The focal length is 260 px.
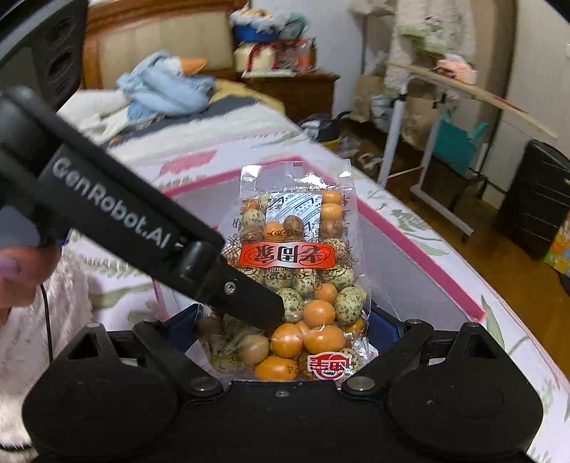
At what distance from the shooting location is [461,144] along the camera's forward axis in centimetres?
103.7

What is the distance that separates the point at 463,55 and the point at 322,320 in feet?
5.269

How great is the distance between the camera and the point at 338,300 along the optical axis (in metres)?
0.127

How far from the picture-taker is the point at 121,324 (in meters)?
0.268

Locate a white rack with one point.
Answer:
[427, 142]

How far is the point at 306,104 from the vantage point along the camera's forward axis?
1.137m

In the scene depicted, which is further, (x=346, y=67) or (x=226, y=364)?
(x=346, y=67)

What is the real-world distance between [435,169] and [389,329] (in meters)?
1.406

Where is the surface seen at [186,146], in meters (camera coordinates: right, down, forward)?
(-0.250, -0.265, 0.629)

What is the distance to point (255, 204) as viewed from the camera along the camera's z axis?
0.186m

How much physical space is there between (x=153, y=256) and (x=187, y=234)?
1.3 centimetres

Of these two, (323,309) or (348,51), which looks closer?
(323,309)

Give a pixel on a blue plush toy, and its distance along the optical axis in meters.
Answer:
[167,85], 0.728 meters

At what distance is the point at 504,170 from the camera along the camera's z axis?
3.430 feet

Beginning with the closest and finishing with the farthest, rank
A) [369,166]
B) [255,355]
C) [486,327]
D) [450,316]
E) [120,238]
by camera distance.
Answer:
[120,238] < [255,355] < [450,316] < [486,327] < [369,166]

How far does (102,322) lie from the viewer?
0.882 feet

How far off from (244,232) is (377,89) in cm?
163.9

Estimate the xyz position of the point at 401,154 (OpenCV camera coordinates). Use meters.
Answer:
(0.692, -0.551, 1.376)

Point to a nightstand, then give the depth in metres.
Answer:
[292, 85], 1.046 metres

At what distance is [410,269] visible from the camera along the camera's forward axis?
0.241m
